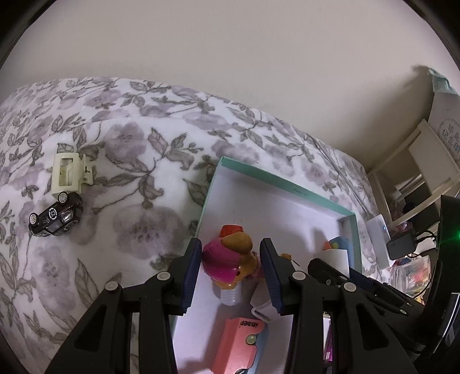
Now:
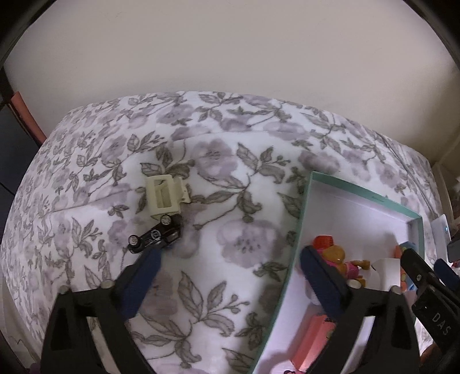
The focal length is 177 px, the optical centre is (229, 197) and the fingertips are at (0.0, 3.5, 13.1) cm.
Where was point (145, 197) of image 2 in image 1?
[51, 176]
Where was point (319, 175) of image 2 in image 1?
[229, 161]
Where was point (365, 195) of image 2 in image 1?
[285, 187]
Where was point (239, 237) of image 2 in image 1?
[136, 224]
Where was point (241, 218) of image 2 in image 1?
[140, 203]
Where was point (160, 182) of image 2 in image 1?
[69, 162]
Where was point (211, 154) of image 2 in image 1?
[123, 137]
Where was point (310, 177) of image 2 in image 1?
[218, 162]
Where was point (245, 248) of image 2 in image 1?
[141, 237]
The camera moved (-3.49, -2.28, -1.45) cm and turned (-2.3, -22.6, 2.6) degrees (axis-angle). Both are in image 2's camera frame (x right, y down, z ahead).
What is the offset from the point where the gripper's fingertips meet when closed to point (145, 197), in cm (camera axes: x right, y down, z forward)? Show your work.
Same point in image 1: (51, 176)
Lens distortion: too large to triangulate
Depth by eye ≈ 22.2 cm
Right of the camera ≈ -11.4 cm
Down from the camera ≈ 0.0 cm
From the fingertips = (right, down, depth) - fingertips = (-11.4, 0.0, 22.2) - (0.0, 3.5, 13.1) = (-11.4, -3.5, 9.1) cm
Between the fingers? no
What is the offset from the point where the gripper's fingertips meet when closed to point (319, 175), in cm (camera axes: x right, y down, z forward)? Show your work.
Same point in image 1: (229, 161)
Lens distortion: too large to triangulate
Depth by eye ≈ 19.5 cm
Right of the camera ≈ 11.0 cm
Down from the camera ≈ -2.8 cm
From the fingertips = (right, down, depth) - fingertips = (11.0, -2.8, 19.5) - (0.0, 3.5, 13.1) = (11.0, -6.3, 6.4) cm
Between the fingers? no
